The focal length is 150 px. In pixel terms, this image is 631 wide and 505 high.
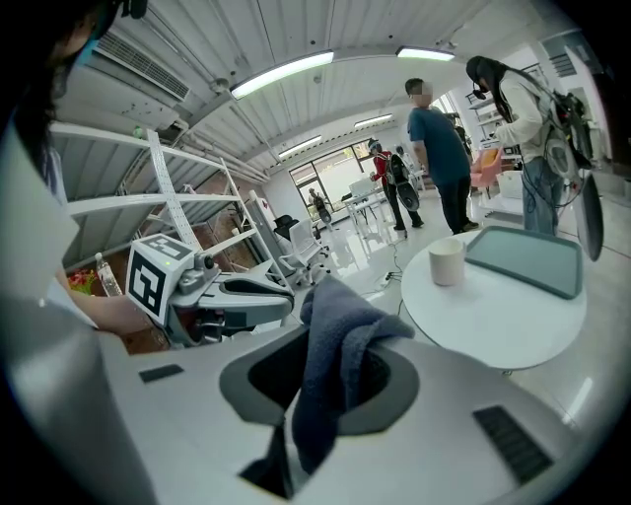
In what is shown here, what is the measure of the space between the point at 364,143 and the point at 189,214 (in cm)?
500.8

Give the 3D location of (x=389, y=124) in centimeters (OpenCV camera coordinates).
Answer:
(233.3, -419.5, 384.0)

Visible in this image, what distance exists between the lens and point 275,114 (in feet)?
6.94

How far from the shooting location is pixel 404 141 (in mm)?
3945

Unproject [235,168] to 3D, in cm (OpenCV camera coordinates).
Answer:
(-178.0, -171.5, 264.3)

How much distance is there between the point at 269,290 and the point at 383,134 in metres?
5.79

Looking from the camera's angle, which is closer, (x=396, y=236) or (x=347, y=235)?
(x=396, y=236)

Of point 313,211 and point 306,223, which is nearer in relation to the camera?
point 306,223

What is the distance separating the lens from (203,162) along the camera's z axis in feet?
3.40

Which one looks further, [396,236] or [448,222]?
[396,236]

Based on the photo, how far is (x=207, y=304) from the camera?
0.397ft

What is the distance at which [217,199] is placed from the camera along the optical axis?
1.14m

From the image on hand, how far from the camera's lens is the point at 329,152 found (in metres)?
4.10

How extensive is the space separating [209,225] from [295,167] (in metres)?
3.47

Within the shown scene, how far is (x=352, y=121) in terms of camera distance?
3257 mm

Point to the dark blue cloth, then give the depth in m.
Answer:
(333, 330), 0.080 m

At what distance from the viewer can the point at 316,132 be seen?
3.26m

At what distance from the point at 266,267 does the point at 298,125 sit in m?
3.30
